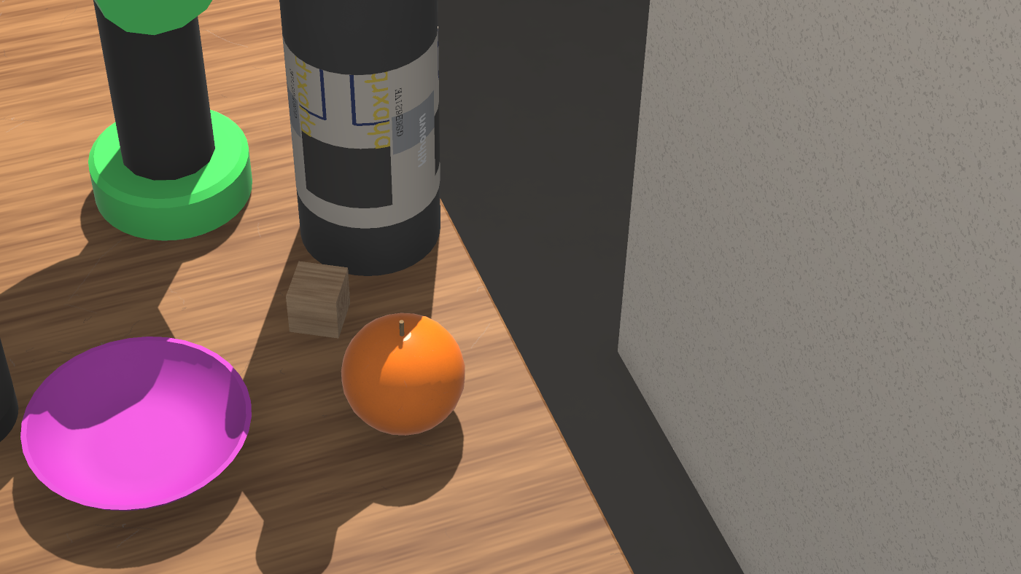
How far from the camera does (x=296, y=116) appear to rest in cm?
99.9

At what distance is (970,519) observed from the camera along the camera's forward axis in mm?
1254

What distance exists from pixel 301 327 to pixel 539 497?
184 millimetres

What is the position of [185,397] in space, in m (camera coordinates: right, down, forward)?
(-0.184, 0.062, 0.982)

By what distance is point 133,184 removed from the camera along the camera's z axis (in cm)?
106.5

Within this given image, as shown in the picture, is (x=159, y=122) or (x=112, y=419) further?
(x=159, y=122)

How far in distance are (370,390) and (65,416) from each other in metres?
0.175

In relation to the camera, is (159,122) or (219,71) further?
(219,71)

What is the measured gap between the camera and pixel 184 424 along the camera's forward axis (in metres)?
0.970

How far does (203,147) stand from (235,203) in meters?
0.041

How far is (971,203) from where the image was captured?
1.149m

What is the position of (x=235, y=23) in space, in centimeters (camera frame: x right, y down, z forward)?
(-19.6, -18.8, 124.1)

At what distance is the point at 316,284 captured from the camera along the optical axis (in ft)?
3.326

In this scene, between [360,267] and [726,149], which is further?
[726,149]

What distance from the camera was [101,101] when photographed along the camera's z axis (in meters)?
1.176

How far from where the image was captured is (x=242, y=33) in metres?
1.232

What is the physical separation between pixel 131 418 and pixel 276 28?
37.3cm

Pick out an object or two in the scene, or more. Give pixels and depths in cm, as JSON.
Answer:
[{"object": "bowl", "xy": [136, 423], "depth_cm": 97.0}]
